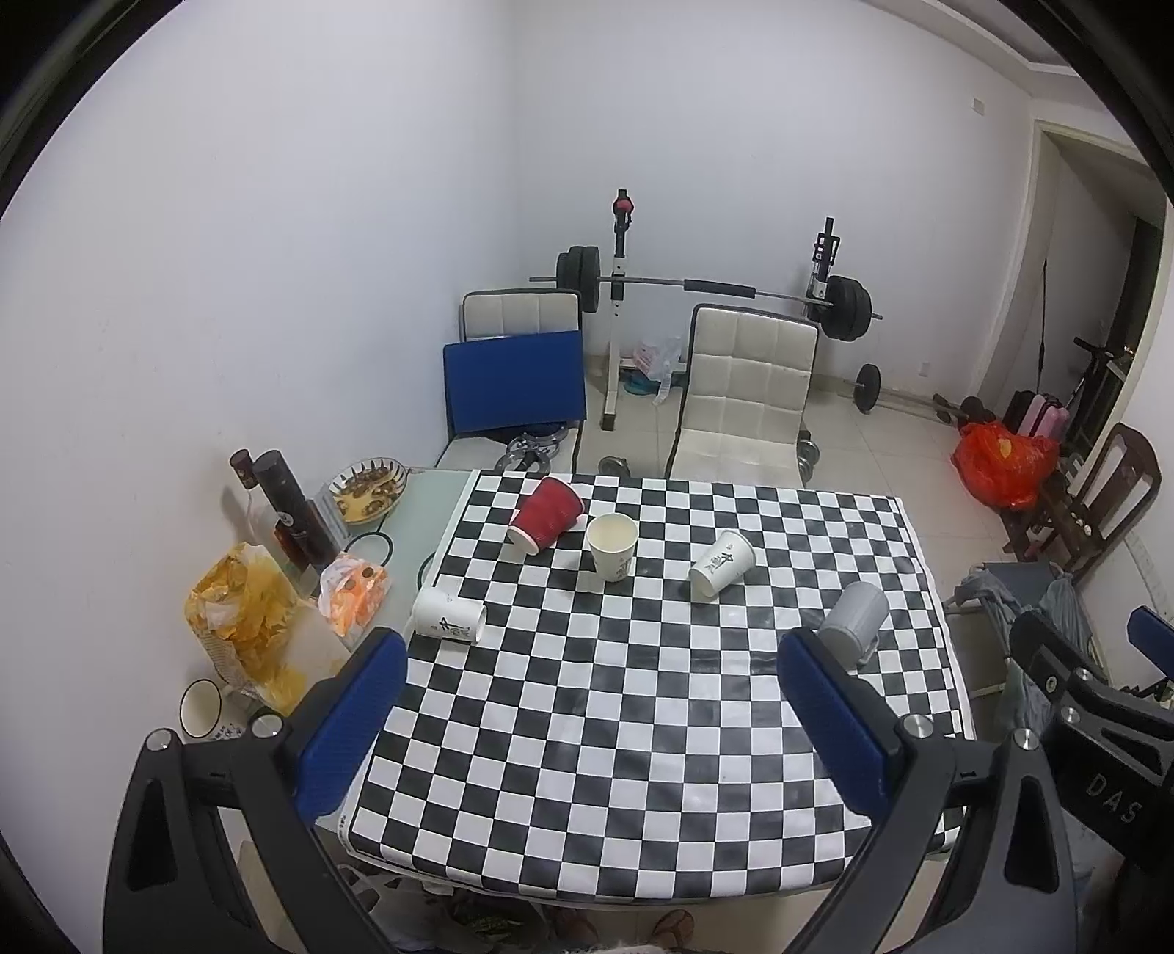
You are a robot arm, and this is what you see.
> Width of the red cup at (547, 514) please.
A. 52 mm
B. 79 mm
B.
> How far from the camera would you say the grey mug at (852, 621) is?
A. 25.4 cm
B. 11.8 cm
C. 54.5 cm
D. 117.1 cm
C.
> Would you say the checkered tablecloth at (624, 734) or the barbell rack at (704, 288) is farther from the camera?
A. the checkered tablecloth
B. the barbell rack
B.
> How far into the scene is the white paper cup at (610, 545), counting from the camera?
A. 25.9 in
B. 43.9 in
A.
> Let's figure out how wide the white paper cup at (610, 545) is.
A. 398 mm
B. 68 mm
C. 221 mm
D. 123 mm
B.
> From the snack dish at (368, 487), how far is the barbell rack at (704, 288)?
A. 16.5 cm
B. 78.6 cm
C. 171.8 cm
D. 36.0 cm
C.
